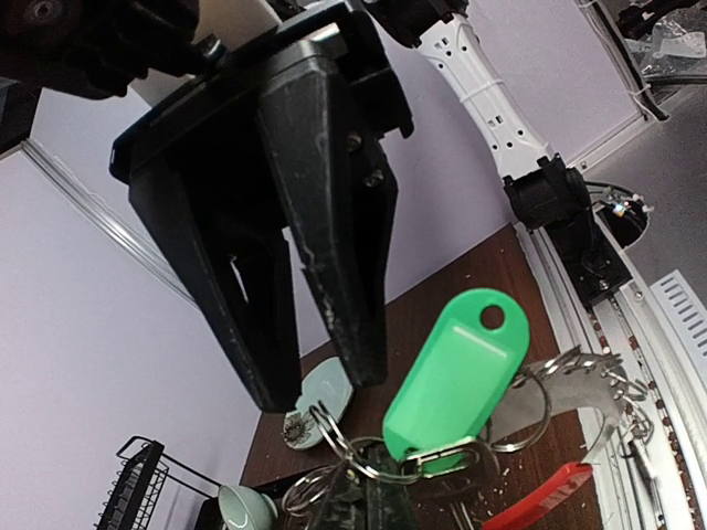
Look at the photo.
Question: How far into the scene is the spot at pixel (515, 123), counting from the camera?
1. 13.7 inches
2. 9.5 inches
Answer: 1.

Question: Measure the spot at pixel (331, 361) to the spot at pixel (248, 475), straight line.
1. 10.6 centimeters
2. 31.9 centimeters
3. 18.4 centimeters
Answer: 2.

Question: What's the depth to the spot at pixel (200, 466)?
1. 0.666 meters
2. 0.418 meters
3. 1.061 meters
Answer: 1.

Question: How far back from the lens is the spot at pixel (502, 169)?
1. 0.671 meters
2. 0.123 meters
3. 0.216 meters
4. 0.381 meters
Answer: 4.

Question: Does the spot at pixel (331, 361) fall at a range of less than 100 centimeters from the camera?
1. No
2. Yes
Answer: 2.

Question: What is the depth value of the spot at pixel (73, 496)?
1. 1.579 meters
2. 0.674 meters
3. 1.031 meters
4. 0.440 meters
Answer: 4.

